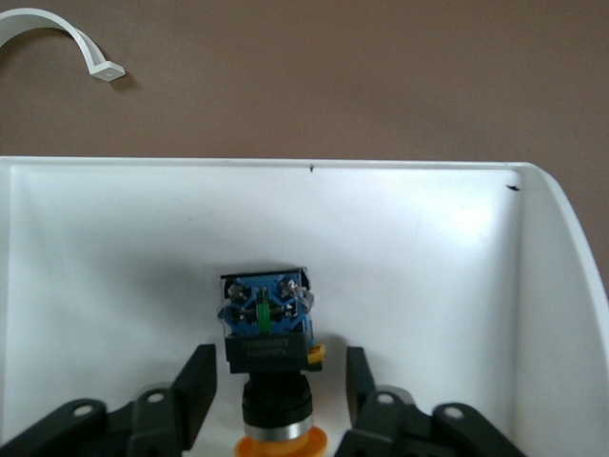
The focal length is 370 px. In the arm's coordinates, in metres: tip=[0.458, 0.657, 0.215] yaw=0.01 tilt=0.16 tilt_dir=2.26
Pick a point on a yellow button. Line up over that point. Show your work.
Yellow button: at (266, 333)
Spot straight below the gripper: (282, 364)
Gap right in the image ~ -0.004 m
Gap up in the image ~ 0.018 m
Image right, in the arm's axes = (cos(yaw), sin(yaw)) = (cos(0.01), sin(0.01)) = (1.000, 0.010)
Image up, in the arm's axes = (-sin(yaw), cos(yaw)) = (-0.010, 1.000)
Move = gap right * image right + gap up * image up = -0.004 * (1.000, 0.010) + 0.018 * (-0.010, 1.000) = (-0.004, 0.018) m
Goal = tip + move = (0.458, 0.657) + (-0.004, 0.018) = (0.454, 0.675) m
Distance to move = sqrt((-0.004)**2 + 0.018**2) = 0.018 m
Lined up to begin with (within 0.02 m)? 0.018 < 0.02, so yes
